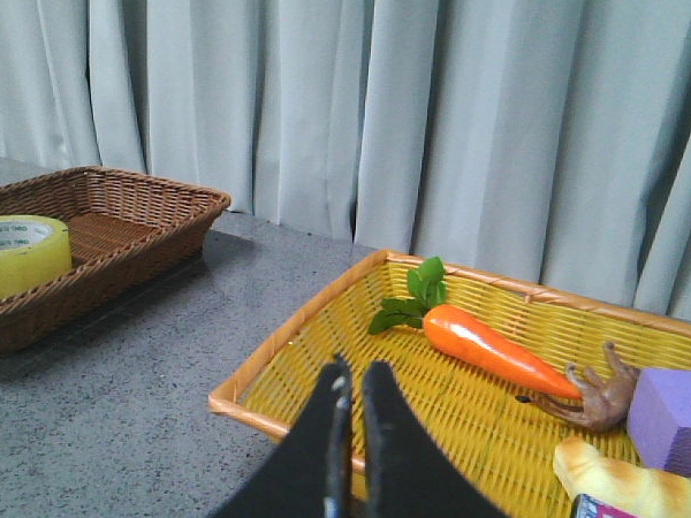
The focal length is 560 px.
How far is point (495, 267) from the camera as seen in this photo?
70.3 centimetres

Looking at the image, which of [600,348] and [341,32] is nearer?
[600,348]

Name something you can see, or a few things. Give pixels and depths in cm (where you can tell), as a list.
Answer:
- yellow basket (309, 381)
- tape (19, 256): 51.2 cm

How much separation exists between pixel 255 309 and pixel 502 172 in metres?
0.323

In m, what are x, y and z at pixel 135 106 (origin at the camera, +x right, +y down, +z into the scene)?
(-0.309, -0.225, 0.834)

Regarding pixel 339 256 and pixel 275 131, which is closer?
pixel 339 256

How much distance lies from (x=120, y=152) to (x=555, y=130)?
2.048 ft

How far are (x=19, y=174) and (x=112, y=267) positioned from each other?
0.515 meters

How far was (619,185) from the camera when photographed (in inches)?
24.51

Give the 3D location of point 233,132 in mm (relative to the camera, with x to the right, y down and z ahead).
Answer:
(-156, -175, 782)

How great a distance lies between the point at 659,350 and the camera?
48.0 cm

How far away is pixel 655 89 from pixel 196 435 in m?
0.543

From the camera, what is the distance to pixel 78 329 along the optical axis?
20.44 inches

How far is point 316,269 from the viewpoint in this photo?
0.671m

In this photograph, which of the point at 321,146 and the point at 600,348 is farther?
the point at 321,146

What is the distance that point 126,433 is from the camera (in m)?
0.407

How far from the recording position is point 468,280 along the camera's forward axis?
21.27 inches

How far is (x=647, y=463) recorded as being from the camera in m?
0.394
